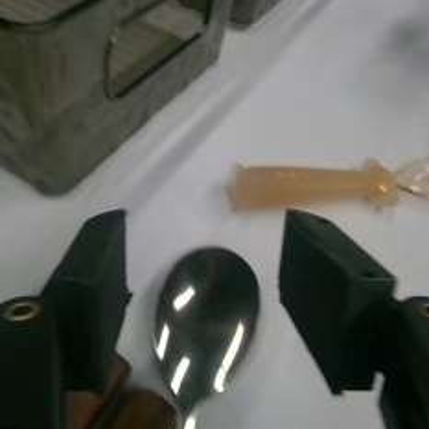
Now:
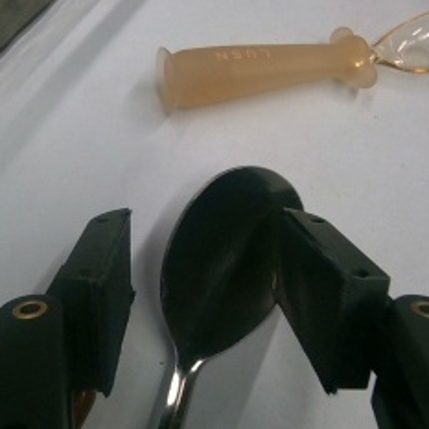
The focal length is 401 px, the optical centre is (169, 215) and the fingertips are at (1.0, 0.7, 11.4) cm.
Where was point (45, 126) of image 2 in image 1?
[142, 210]
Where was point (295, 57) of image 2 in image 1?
[335, 179]
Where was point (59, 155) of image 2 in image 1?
[152, 234]
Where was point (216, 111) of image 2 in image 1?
[272, 213]
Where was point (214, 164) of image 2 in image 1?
[270, 254]
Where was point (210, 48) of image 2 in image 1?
[272, 167]
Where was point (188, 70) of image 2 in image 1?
[255, 181]
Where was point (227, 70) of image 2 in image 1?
[285, 184]
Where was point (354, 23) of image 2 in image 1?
[379, 156]
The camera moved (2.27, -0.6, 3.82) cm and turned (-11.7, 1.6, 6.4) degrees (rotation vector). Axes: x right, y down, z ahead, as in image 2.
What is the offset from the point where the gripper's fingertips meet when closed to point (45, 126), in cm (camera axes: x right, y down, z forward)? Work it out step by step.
In image 1: (142, 210)
Lens distortion: small
Without the rotation = (142, 210) rotated by (11.7, -1.6, -6.4) degrees = (125, 131)
Shift in x = 125 - 45 = 80 px
Pixels from centre = 125 - 169 = -44 px
Depth = (focal length * move right - pixels from centre * move ahead) / shift = (401 * 2.27 - (-44) * 3.82) / 80 = (910.27 - (-168.08)) / 80 = 1078.35 / 80 = 13.5 cm
Right of the camera = (x - centre x) * depth / focal length = (45 - 169) * 13.5 / 401 = -4.2 cm
Down from the camera = (y - centre y) * depth / focal length = (126 - 215) * 13.5 / 401 = -3.0 cm
Offset = (right, down, depth) - fingertips = (-4.2, -3.0, 13.5) - (1.0, 0.7, 11.4) = (-5.2, -3.7, 2.1) cm
If I closed now, would that point be between the fingertips? no
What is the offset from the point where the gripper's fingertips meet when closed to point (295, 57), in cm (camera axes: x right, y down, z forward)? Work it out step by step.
In image 1: (335, 179)
Lens distortion: small
Without the rotation = (335, 179) rotated by (11.7, -1.6, -6.4) degrees = (319, 76)
Shift in x = 319 - 295 = 24 px
Pixels from centre = 319 - 169 = 150 px
Depth = (focal length * move right - pixels from centre * move ahead) / shift = (401 * 2.27 - 150 * 3.82) / 24 = (910.27 - 573) / 24 = 337.27 / 24 = 14.1 cm
Right of the camera = (x - centre x) * depth / focal length = (295 - 169) * 14.1 / 401 = 4.4 cm
Down from the camera = (y - centre y) * depth / focal length = (57 - 215) * 14.1 / 401 = -5.6 cm
Offset = (right, down, depth) - fingertips = (4.4, -5.6, 14.1) - (1.0, 0.7, 11.4) = (3.4, -6.3, 2.7) cm
If I closed now, would that point be between the fingertips? no
